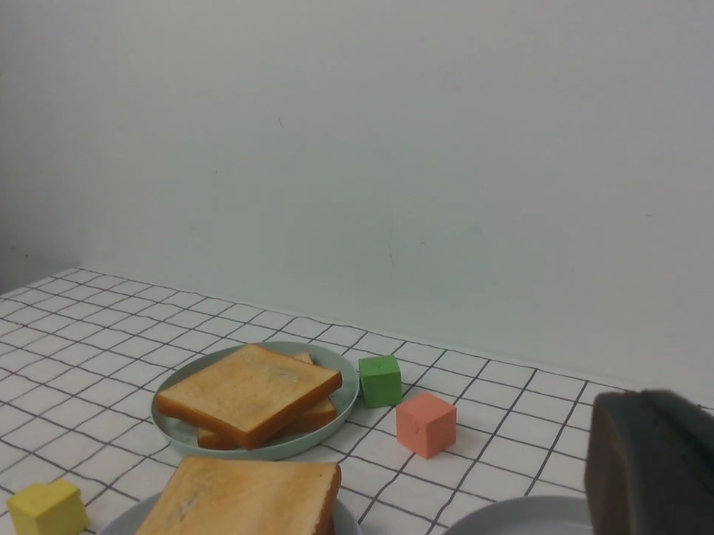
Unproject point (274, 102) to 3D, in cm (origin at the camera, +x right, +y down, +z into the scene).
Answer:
(-8.9, -17.7, 73.1)

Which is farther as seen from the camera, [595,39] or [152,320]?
[152,320]

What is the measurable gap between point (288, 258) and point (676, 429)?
0.714 meters

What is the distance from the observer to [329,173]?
2.371ft

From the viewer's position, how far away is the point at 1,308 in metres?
0.892

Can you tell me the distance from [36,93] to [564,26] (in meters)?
0.714

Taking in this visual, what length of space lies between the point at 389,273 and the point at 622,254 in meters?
0.241

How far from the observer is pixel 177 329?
80.0cm

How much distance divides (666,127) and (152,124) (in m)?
0.584

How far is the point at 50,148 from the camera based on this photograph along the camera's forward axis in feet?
3.144

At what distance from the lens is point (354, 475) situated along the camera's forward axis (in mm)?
529

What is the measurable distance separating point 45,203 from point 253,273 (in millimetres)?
388

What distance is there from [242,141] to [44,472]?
399 millimetres

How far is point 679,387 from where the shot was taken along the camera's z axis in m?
0.601

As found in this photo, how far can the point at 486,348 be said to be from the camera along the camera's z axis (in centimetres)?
69.3

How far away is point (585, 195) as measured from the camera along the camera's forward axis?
0.588 meters

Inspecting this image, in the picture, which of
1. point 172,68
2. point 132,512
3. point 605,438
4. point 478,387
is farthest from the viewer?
point 172,68

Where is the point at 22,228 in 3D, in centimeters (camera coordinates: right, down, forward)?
(-51.7, -6.0, 106.0)

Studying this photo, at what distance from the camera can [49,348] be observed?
2.535 feet

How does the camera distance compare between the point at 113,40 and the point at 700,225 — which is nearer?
the point at 700,225

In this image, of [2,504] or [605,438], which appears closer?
[605,438]

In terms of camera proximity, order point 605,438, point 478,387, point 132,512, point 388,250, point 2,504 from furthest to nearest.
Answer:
point 388,250 > point 478,387 > point 2,504 > point 132,512 > point 605,438

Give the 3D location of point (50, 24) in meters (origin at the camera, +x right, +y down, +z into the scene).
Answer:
(-0.387, -0.308, 0.872)
